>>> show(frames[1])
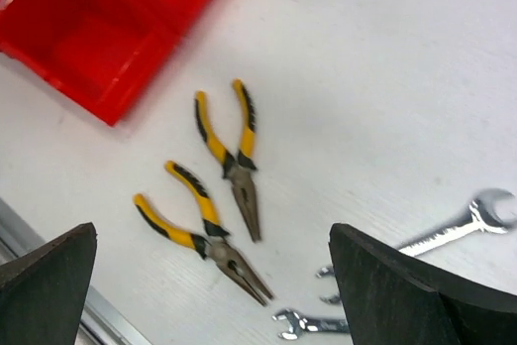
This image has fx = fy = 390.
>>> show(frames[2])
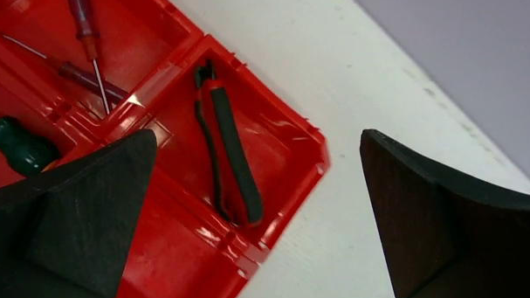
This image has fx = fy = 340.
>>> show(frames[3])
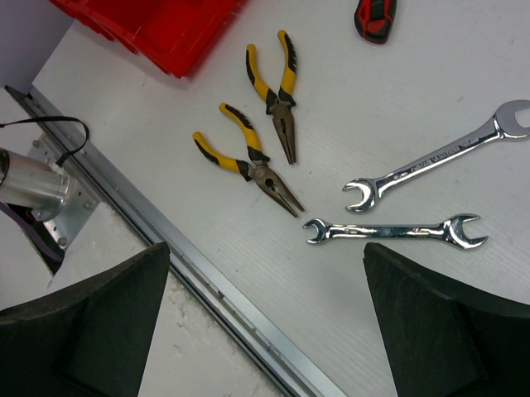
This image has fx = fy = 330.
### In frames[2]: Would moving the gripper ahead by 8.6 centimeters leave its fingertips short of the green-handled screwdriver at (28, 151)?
no

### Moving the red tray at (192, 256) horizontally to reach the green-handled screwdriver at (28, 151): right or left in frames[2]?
left

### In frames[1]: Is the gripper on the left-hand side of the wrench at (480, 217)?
yes

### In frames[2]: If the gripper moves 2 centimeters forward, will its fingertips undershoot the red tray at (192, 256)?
no

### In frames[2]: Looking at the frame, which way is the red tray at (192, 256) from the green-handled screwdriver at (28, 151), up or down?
down

